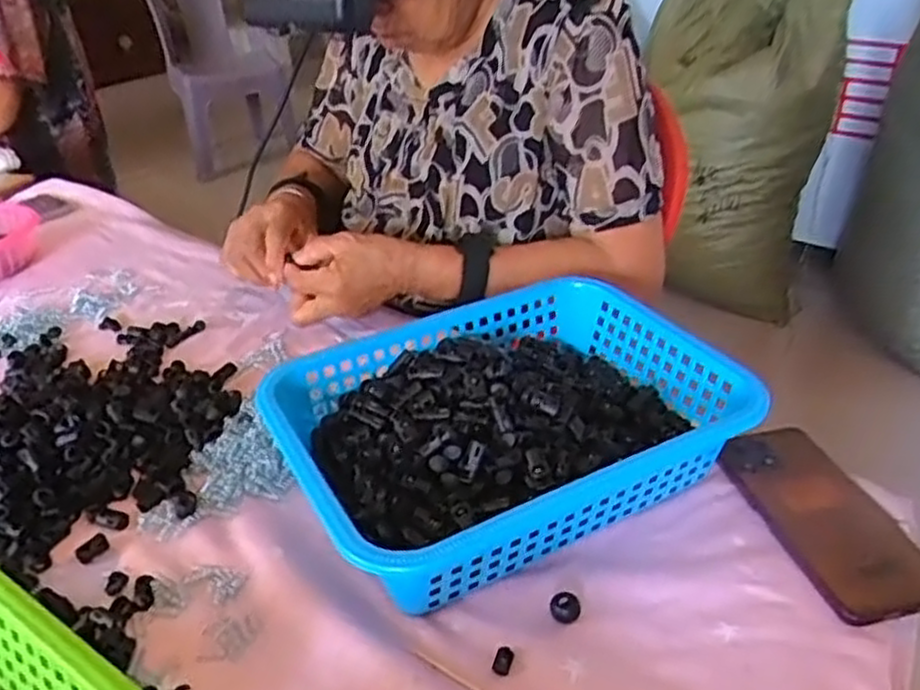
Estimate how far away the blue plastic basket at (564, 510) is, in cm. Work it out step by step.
Opposite edges: (333, 547), (729, 356)
True size ≈ 30.8 cm
Size in the image = √((729 - 333)² + (547 - 356)²) = 440 px
Focal length ≈ 760 px
Depth = focal length × true size / size in the image = 760 × 30.8 / 440 = 53.2 cm
